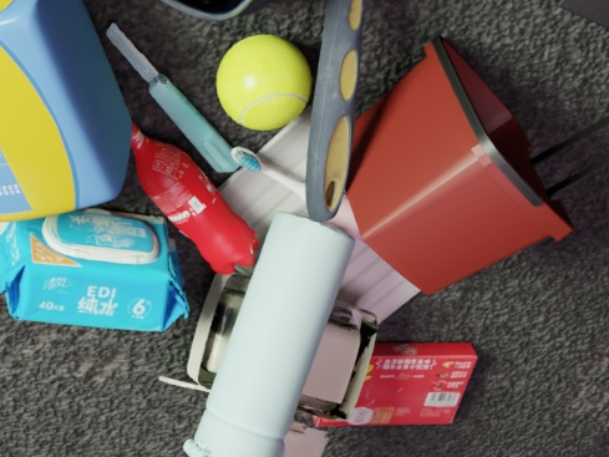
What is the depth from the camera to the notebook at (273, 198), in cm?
91.4
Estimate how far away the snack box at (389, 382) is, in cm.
102.4
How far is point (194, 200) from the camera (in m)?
0.822
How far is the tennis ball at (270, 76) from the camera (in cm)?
78.3
